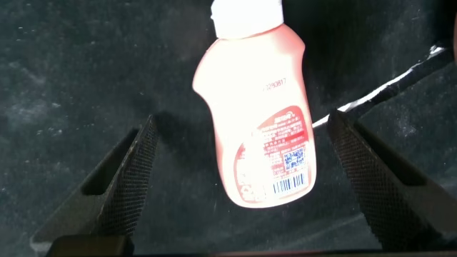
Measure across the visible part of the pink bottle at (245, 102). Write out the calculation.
Physical size ≈ 4.4 cm
Edge pixels: (208, 107), (306, 96)
Size in the image = √((306 - 208)² + (107 - 96)²) = 99 px
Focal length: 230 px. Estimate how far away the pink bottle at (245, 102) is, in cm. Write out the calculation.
Distance = focal length × physical size / size in the image = 230 × 4.4 / 99 = 10.2 cm
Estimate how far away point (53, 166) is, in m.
0.135
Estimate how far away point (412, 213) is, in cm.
6.6
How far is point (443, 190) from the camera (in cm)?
7.1
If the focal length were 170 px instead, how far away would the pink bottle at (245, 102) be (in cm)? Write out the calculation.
Distance = focal length × physical size / size in the image = 170 × 4.4 / 99 = 7.6 cm
